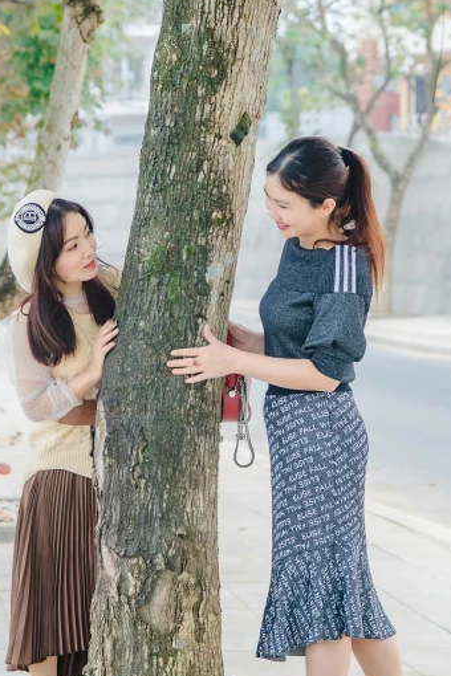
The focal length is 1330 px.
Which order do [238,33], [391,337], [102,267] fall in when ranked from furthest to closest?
[391,337], [102,267], [238,33]

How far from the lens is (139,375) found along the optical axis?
3.37 meters

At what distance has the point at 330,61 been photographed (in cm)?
3546

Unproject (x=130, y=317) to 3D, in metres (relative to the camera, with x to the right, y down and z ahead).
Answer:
(-0.24, -0.05, 3.42)

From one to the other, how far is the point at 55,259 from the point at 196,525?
35.2 inches

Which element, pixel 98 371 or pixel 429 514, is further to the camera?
pixel 429 514

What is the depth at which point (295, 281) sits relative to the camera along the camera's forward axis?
11.9 feet

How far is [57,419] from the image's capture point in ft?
12.2

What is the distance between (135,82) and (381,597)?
5127 centimetres

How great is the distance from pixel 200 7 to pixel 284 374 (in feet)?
3.13

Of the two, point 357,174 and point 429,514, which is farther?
point 429,514

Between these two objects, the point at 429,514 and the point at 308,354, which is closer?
the point at 308,354

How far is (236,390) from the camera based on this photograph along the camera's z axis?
11.5 feet

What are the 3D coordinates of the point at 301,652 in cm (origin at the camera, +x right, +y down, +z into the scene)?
(21, 87, 366)

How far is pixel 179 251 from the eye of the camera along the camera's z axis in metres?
3.35

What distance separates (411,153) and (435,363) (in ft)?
29.7

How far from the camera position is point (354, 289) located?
3.53m

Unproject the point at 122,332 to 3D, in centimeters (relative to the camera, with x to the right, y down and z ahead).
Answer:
(-27, -2, 344)

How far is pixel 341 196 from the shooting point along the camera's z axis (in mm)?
3617

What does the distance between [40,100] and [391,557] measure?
8.92m

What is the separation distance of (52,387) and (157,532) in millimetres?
557

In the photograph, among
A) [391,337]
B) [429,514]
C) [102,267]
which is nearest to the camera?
[102,267]

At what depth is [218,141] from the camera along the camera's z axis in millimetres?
3339
